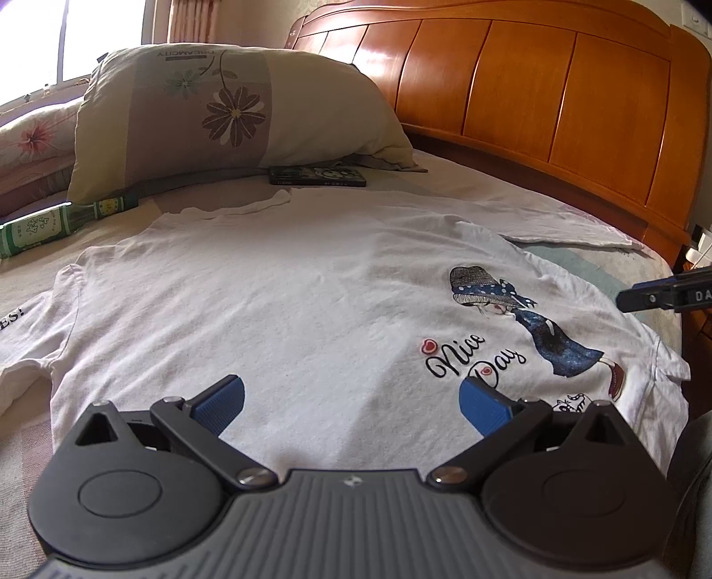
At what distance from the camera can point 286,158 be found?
21.20 inches

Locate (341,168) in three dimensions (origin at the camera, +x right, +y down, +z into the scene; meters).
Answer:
(-0.020, -0.248, 0.586)

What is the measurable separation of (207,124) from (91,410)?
1.643ft

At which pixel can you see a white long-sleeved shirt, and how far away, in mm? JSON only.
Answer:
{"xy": [276, 312], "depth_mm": 231}

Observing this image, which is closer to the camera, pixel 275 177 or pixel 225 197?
pixel 225 197

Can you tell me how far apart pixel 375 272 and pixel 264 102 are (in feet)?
1.318

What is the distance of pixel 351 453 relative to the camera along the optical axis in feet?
0.486

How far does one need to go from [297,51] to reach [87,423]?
736 mm

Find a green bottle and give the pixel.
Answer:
[49,223]

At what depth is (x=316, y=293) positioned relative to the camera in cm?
25.3

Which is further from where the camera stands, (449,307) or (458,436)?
(449,307)

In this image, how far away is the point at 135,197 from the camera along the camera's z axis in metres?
0.399

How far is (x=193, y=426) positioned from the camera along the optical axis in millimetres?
76

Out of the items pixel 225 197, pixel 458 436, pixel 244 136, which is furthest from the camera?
pixel 244 136

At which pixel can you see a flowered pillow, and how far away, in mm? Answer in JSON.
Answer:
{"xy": [232, 112], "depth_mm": 449}

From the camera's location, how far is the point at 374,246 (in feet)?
1.054

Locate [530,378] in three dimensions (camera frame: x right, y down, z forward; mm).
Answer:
(120, 52, 197)

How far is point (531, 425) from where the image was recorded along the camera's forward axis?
0.077 metres

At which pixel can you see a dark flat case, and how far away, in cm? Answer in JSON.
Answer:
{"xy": [318, 176], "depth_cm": 52.0}

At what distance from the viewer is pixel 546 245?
1.274 ft
